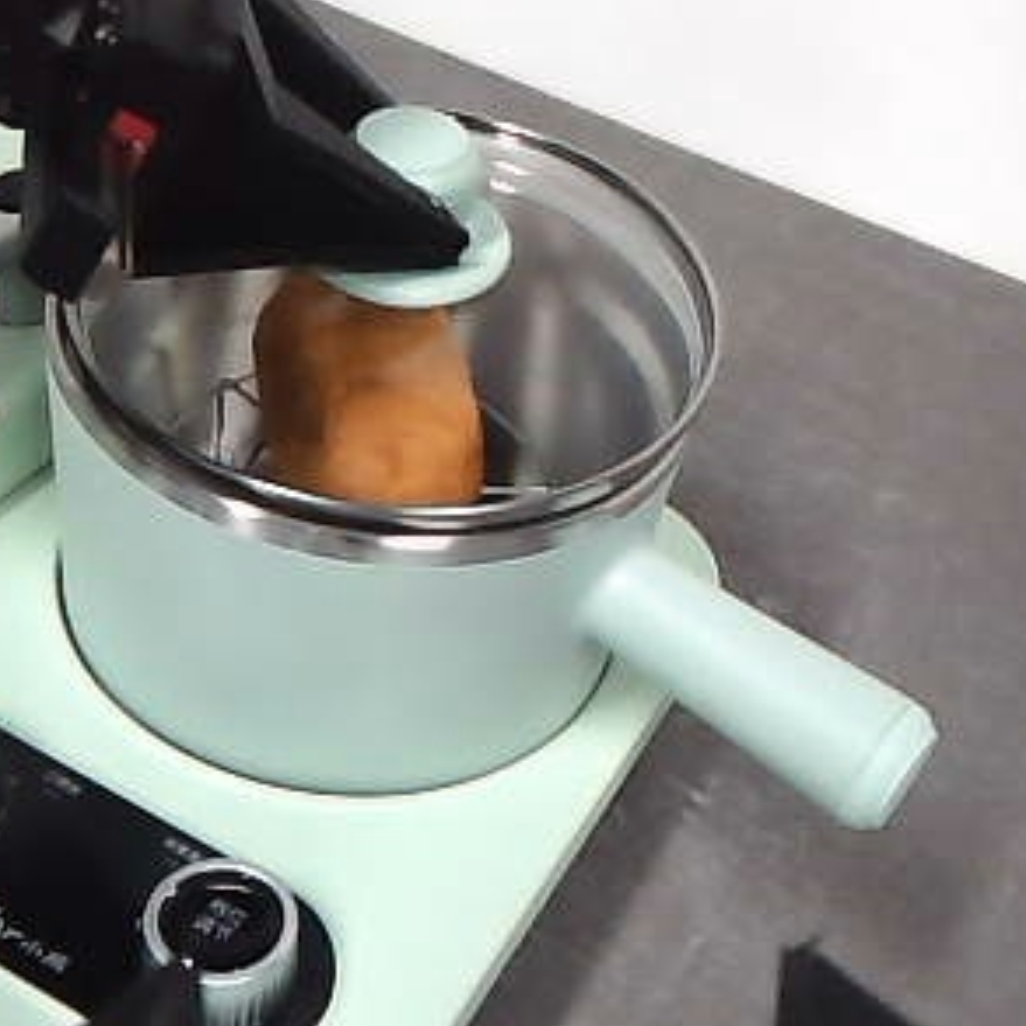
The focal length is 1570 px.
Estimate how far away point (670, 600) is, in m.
0.366
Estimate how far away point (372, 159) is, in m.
0.339
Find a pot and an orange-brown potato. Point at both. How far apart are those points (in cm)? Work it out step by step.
Pot: pixel (323, 642), depth: about 35.4 cm
Orange-brown potato: pixel (362, 386), depth: about 37.1 cm
Difference across the image: about 6.1 cm
Depth difference = 37.1 - 35.4 = 1.7 cm
Distance = sqrt(difference across the image^2 + depth difference^2) = sqrt(6.1^2 + 1.7^2) = 6.3 cm
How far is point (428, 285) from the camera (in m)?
0.361
